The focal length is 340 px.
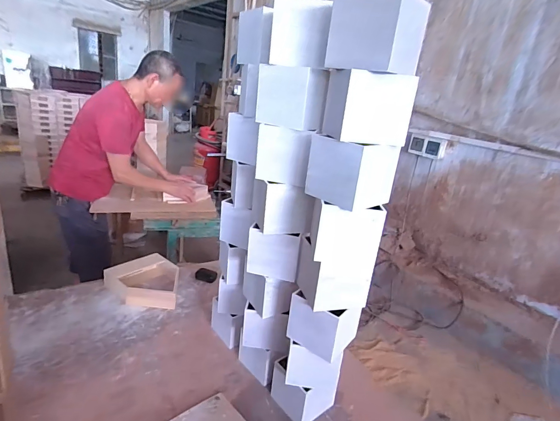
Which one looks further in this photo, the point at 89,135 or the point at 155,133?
the point at 155,133

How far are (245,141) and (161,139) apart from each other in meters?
1.758

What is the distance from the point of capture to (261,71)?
2.107ft

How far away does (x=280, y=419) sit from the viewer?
30.66 inches

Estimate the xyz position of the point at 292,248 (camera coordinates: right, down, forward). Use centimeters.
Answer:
(2.7, 8.0, 70.9)

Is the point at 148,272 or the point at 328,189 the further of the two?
the point at 148,272

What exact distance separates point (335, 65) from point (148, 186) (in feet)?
4.599

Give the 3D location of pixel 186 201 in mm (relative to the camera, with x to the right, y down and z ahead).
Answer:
(-509, -46, 1839)

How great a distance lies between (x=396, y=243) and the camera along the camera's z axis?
107.70 inches

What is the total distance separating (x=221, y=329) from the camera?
973 mm

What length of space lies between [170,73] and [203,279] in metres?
0.986

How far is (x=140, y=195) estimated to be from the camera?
5.966ft

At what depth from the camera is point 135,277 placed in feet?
3.916

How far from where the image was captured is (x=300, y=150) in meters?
0.651

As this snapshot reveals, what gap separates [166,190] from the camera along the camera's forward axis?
174.7cm

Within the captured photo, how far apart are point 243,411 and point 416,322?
1702mm

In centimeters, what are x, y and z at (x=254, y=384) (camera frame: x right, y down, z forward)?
(-6.4, 44.6, 86.5)

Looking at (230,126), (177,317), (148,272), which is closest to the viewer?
(230,126)

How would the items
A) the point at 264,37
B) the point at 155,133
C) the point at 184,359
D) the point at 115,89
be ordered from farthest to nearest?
the point at 155,133 → the point at 115,89 → the point at 184,359 → the point at 264,37

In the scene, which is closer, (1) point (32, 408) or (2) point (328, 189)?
(2) point (328, 189)

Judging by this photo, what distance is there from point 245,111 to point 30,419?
30.71 inches

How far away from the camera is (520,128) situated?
238.7cm

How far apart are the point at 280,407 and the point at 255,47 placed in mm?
821
